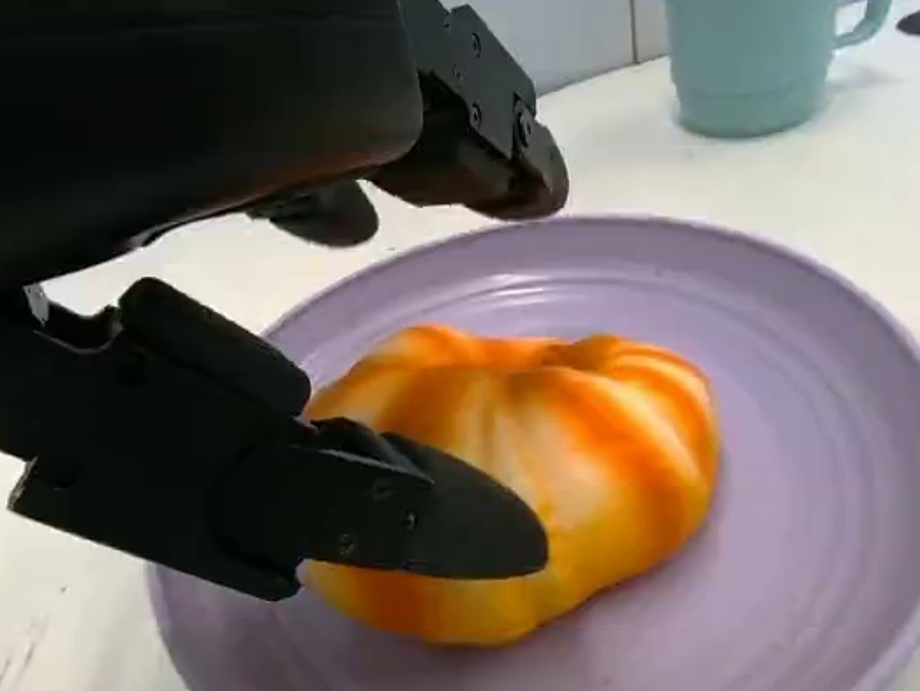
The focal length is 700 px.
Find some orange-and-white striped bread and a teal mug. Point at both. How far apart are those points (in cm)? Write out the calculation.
Orange-and-white striped bread: at (538, 460), depth ~ 14.2 cm
Teal mug: at (767, 6), depth ~ 28.6 cm
Difference across the image ~ 19.9 cm
Depth difference = 28.6 - 14.2 = 14.4 cm
Distance = sqrt(difference across the image**2 + depth difference**2) = sqrt(19.9**2 + 14.4**2) = 24.6 cm
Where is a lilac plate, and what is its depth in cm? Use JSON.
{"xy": [846, 497], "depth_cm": 15.5}
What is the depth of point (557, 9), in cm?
41.5
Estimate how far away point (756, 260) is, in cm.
20.7
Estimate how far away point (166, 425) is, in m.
0.087
